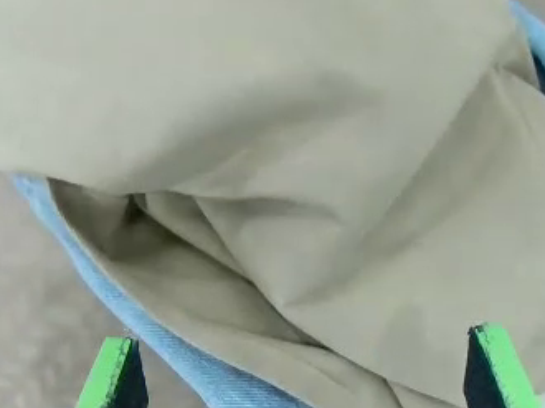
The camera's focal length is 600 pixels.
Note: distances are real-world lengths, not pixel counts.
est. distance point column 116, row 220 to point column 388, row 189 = 0.093 m
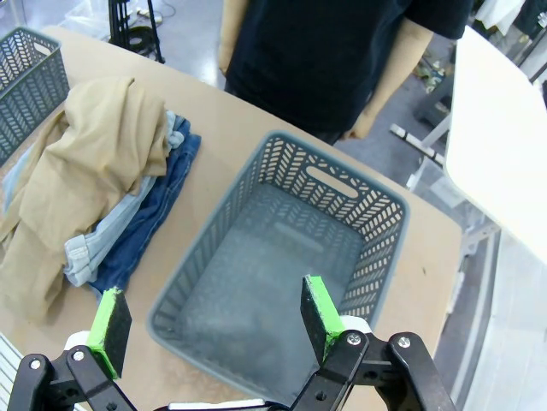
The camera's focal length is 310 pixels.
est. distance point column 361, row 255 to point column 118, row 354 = 0.440 m
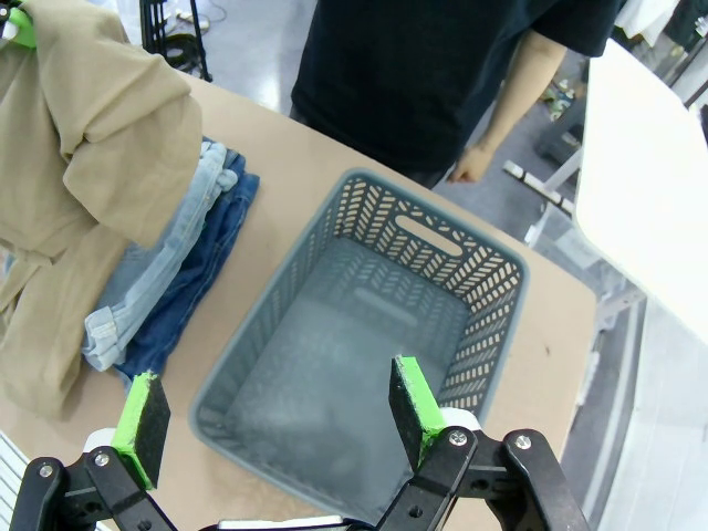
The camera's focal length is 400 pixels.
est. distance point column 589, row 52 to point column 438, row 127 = 0.262 m
